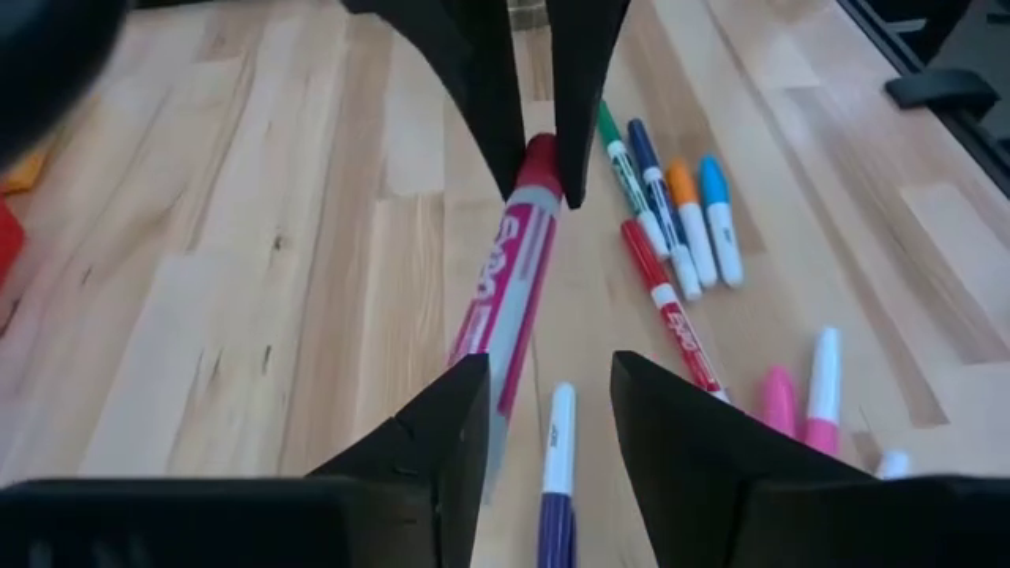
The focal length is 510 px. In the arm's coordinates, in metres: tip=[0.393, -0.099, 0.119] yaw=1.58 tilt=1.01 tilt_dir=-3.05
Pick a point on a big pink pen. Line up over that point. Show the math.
Big pink pen: pixel (508, 292)
Spot straight below the gripper: (572, 517)
Offset right in the picture ≈ -0.011 m
Offset up in the picture ≈ 0.026 m
Picture right, in the arm's axes = (cos(yaw), sin(yaw)) = (cos(1.58), sin(1.58)) = (-0.009, 1.000)
Picture up, in the arm's axes = (-sin(yaw), cos(yaw)) = (-1.000, -0.009)
Move = offset right × picture right + offset up × picture up = -0.011 × (-0.009, 1.000) + 0.026 × (-1.000, -0.009) = (-0.026, -0.011) m
New position = tip + move = (0.393, -0.099) + (-0.026, -0.011) = (0.367, -0.110) m
Length of the move = √((-0.026)² + (-0.011)²) = 0.028 m
Lined up to begin with (within 0.02 m)? 0.028 ≥ 0.02, so no
